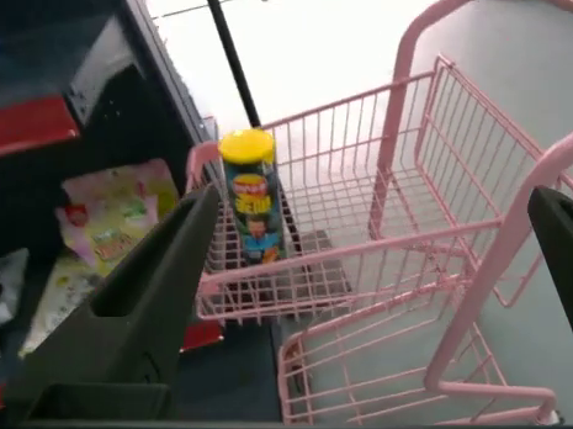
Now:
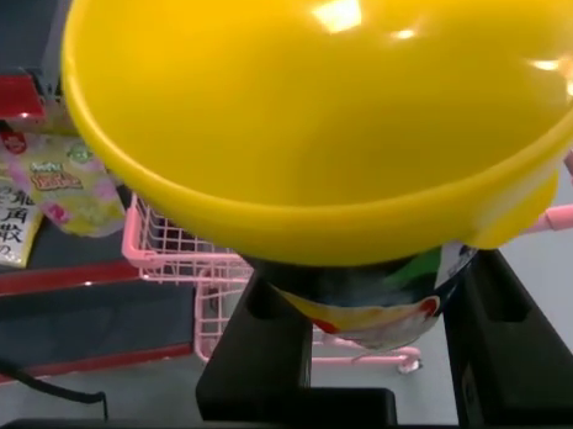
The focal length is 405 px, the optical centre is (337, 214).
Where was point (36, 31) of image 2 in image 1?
[71, 67]
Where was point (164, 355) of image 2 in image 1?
out of view
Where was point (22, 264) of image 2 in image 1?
hidden
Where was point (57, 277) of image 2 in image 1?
hidden
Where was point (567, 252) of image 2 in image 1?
out of view
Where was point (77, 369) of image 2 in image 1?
out of view
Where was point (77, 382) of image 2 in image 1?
out of view
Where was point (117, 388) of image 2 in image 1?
out of view
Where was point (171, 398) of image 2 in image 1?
out of view
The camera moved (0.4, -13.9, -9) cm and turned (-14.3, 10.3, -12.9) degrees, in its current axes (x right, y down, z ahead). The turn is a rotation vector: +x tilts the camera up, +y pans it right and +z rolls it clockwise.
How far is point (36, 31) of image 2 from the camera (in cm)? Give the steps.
Same point in image 1: (71, 67)
Lens distortion: small
With the camera's turn undone = (71, 67) rotated by (14.3, -10.3, 12.9) degrees = (-41, -190)
Shift in y = -190 - 31 = -221 px
Pixels from centre = -190 - 214 = -404 px
Depth = (focal length * move down - pixels from centre * move ahead) / shift = (405 * (-13.9) - (-404) * (-9)) / (-221) = (-5629.5 - 3636) / (-221) = -9265.5 / (-221) = 41.9 cm
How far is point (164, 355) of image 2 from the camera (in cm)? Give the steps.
Same point in image 1: out of view, so can't triangulate
Estimated depth: about 105.0 cm
